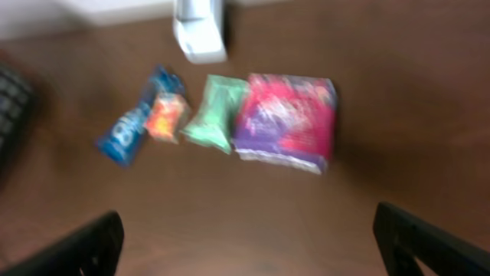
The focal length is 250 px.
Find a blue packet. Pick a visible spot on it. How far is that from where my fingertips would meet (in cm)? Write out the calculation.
Where the fingertips would meet: pixel (242, 228), depth ≈ 9.5 cm
Blue packet: pixel (118, 144), depth ≈ 43.1 cm
Ahead = object depth - fingertip depth = 43.1 - 9.5 = 33.6 cm
Right of the fingertips ≈ -21.7 cm
Down from the fingertips ≈ -2.2 cm
Straight-line distance = sqrt(ahead^2 + right^2 + down^2) = sqrt(33.6^2 + (-21.7)^2 + (-2.2)^2) = 40.1 cm
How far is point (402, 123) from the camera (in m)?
0.365
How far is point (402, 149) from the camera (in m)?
0.350
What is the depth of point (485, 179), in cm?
31.3
